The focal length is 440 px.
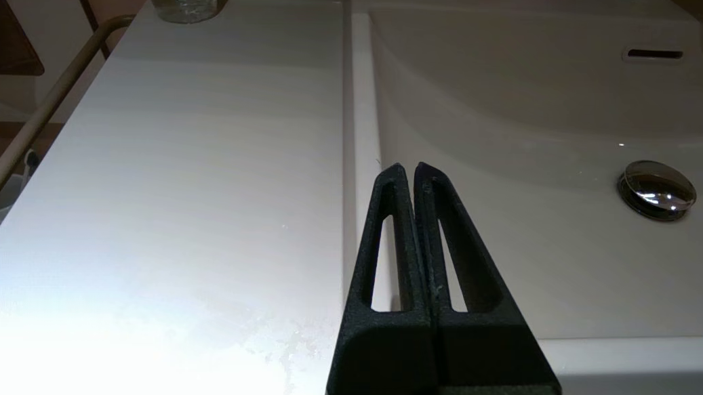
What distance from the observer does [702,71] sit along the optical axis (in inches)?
17.07

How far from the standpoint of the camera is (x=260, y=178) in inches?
12.92

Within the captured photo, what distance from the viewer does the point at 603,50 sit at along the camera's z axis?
16.84 inches

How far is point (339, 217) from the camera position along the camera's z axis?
30.6 cm

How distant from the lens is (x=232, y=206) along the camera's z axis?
0.310m

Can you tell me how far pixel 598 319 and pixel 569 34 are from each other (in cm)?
27.2

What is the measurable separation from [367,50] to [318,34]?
150mm

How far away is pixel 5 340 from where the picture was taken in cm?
24.1

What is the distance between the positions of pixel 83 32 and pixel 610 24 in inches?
24.02

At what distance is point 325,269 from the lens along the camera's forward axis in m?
0.277

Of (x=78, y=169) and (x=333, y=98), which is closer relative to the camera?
(x=78, y=169)

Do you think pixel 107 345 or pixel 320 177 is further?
pixel 320 177

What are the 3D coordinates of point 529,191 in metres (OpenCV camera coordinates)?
(0.173, -0.006, 0.417)

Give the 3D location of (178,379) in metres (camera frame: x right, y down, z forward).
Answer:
(-0.089, 0.094, 0.229)

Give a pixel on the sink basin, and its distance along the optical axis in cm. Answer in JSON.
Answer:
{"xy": [547, 274], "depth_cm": 35.3}

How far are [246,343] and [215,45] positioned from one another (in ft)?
1.057

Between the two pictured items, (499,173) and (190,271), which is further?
(499,173)

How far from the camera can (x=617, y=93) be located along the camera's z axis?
44.8 centimetres
